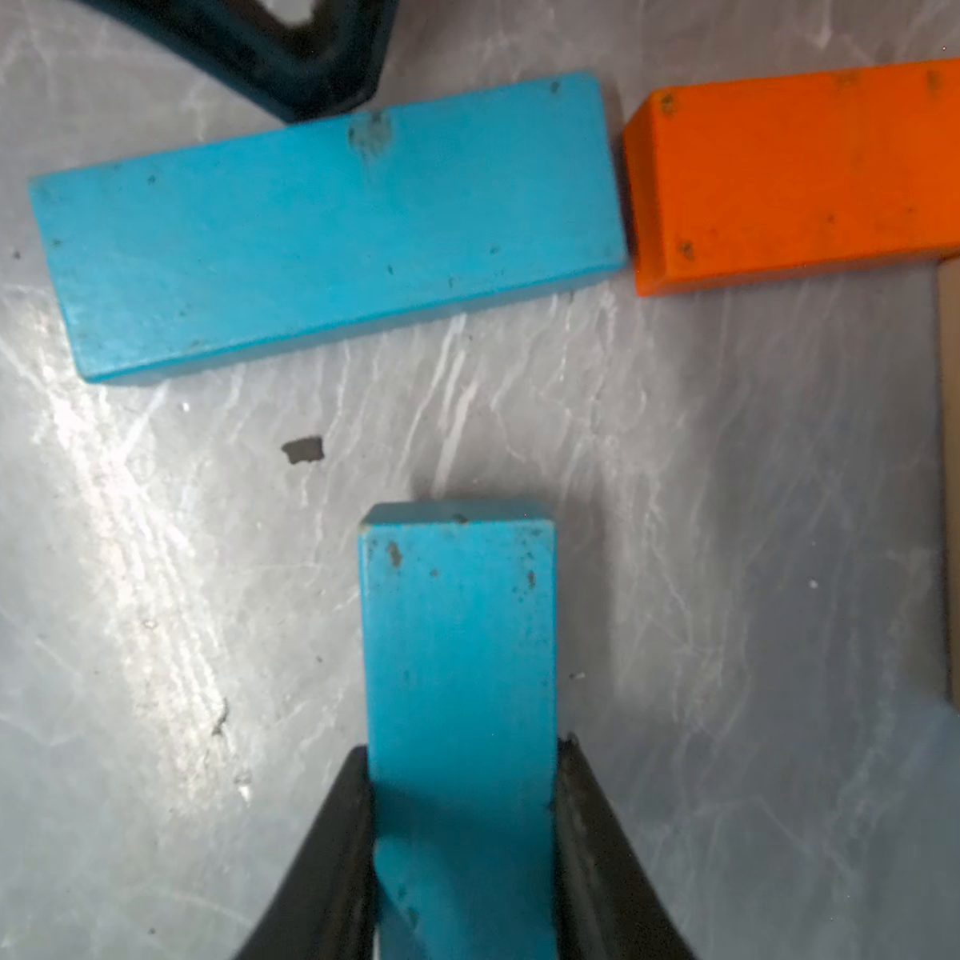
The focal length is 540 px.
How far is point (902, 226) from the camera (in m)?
0.092
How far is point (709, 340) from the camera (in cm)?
10.6
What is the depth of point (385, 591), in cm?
7.9
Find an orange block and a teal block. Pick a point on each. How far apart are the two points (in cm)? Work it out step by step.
Orange block: pixel (850, 168), depth ≈ 9.1 cm
Teal block: pixel (306, 234), depth ≈ 8.4 cm
Gap across the image ≈ 9.1 cm
Depth gap = 9.1 - 8.4 = 0.7 cm
Total distance = √(gap across the image² + depth gap²) = √(9.1² + 0.7²) = 9.1 cm
